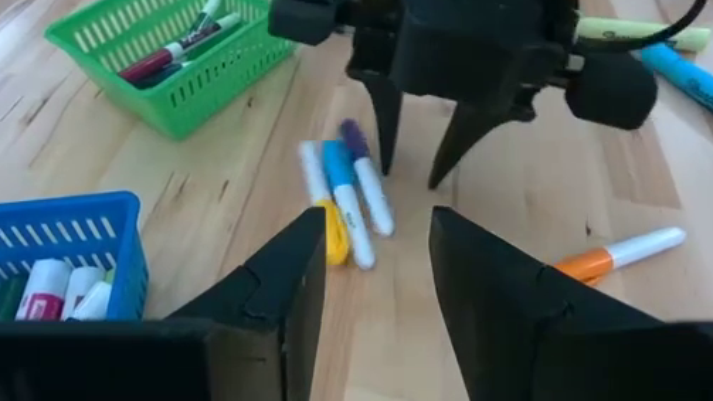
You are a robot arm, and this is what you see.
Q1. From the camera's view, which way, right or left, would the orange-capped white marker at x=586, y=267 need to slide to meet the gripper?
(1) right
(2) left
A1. 2

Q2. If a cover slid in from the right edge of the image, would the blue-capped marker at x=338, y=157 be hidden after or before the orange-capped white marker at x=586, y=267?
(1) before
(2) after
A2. 2

